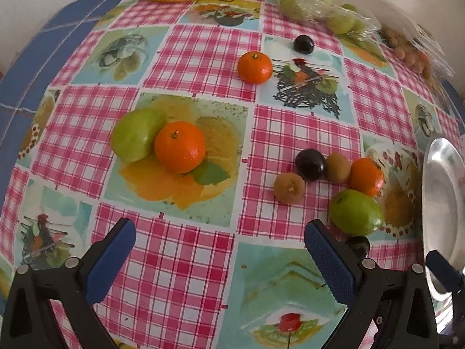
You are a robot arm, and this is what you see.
1. camera to the tangerine seen at <178, 144> distance pls
Report lengths in cm. Use a full sentence.
The depth of the tangerine seen at <178, 144> is 14.6 cm.
2. To pick up the tangerine seen at <178, 144>, how wide is it across, in cm? Use a full sentence.
The real width of the tangerine seen at <178, 144> is roughly 4.0 cm.
